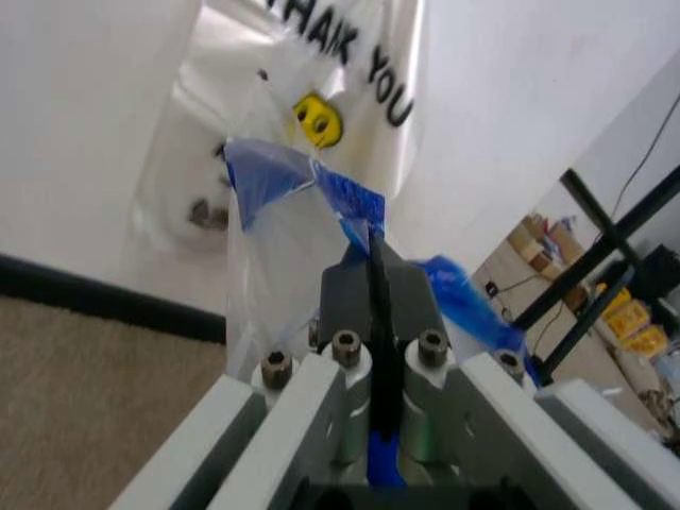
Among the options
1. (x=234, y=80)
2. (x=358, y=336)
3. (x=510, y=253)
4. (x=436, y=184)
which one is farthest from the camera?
(x=510, y=253)

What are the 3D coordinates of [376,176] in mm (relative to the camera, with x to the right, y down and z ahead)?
(46, -72, 418)

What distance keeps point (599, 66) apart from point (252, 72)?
1.778 feet

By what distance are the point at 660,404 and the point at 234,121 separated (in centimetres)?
457.1

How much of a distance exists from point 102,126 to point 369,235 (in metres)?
0.367

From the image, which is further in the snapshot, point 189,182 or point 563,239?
point 563,239

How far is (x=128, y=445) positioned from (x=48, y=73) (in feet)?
1.095

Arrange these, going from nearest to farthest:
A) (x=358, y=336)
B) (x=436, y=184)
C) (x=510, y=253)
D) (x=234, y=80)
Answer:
1. (x=358, y=336)
2. (x=234, y=80)
3. (x=436, y=184)
4. (x=510, y=253)

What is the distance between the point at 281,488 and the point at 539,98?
62.2 centimetres

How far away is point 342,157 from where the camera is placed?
0.452m

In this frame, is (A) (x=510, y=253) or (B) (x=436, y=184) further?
(A) (x=510, y=253)

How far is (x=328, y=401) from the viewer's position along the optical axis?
0.072m

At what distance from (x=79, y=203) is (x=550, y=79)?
2.178ft

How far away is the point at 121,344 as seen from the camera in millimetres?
496

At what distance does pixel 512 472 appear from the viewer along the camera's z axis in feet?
0.207

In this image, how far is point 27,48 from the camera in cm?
31.4

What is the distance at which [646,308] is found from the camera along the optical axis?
12.506ft

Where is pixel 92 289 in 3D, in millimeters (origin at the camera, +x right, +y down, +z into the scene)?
(-338, 34, 468)

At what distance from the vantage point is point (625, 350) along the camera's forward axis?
12.299 ft

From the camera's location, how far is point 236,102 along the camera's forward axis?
13.95 inches

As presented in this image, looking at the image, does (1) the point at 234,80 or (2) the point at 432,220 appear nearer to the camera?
(1) the point at 234,80

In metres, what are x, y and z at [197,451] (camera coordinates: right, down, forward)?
(-0.026, 0.026, 0.062)

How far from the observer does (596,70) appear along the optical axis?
54.5cm
